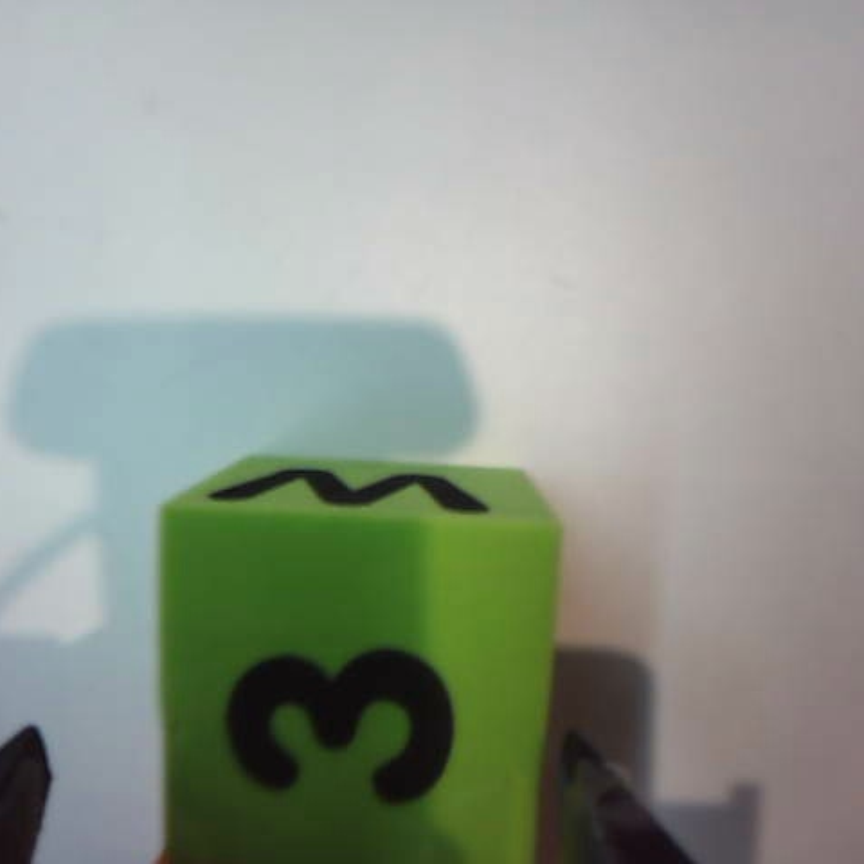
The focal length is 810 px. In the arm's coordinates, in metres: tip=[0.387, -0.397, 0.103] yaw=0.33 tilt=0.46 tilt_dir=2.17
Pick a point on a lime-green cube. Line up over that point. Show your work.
Lime-green cube: pixel (359, 607)
Going straight down, the gripper lands at: (315, 724)
Offset right in the image ≈ 0.006 m
Offset up in the image ≈ 0.016 m
Image right, in the arm's axes = (cos(yaw), sin(yaw)) = (cos(0.33), sin(0.33)) = (0.946, 0.324)
Image up, in the arm's axes = (-sin(yaw), cos(yaw)) = (-0.324, 0.946)
Move = offset right · image right + offset up · image up = 0.006 · (0.946, 0.324) + 0.016 · (-0.324, 0.946) = (0.000, 0.017) m
Target = tip + move = (0.387, -0.397) + (0.000, 0.017) = (0.387, -0.380) m
Distance to move = √(0.000² + 0.017²) = 0.017 m
Lined up to begin with (within 0.02 m)? 0.017 < 0.02, so yes
